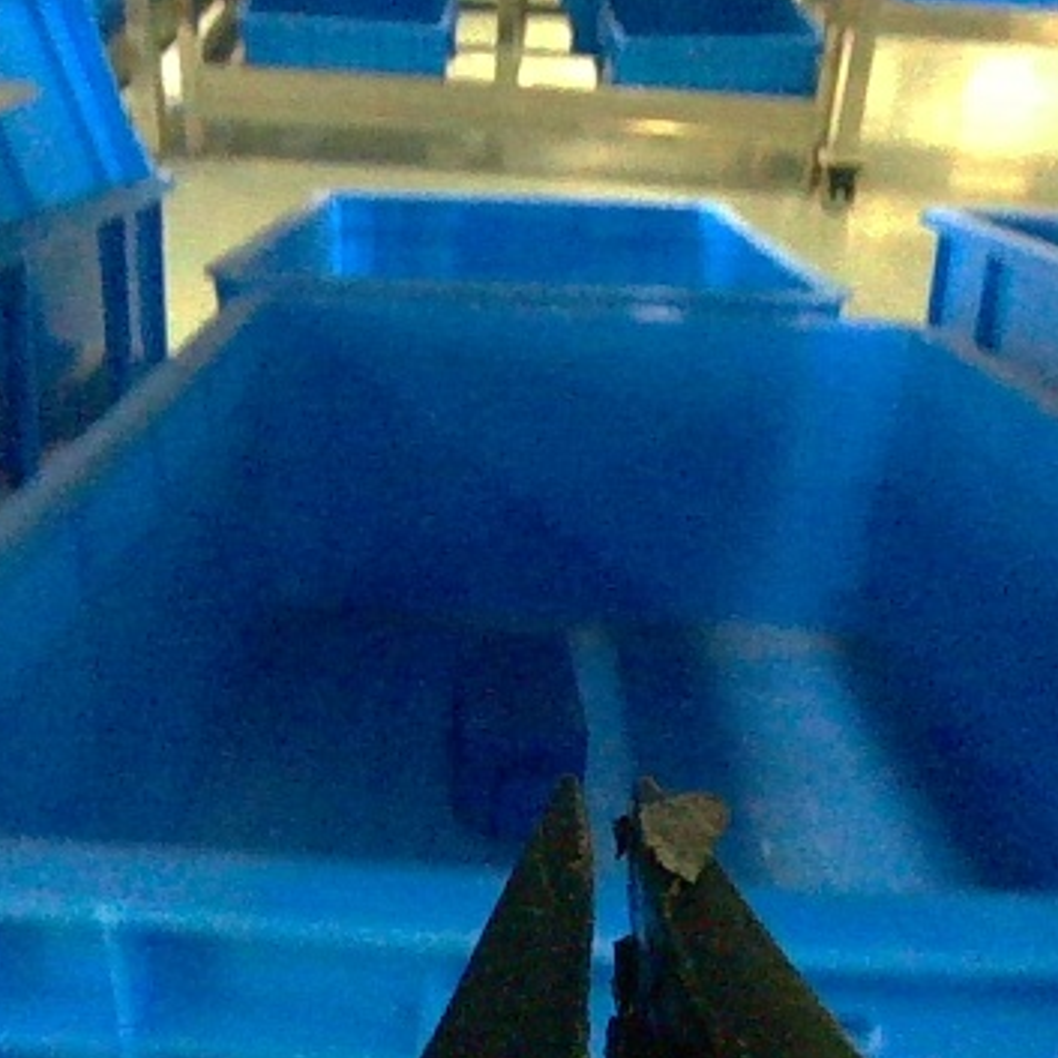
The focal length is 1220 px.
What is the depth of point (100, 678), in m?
0.322
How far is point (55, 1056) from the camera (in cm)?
17.5
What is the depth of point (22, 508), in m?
0.295
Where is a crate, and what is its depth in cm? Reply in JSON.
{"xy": [624, 253], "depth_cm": 96.1}
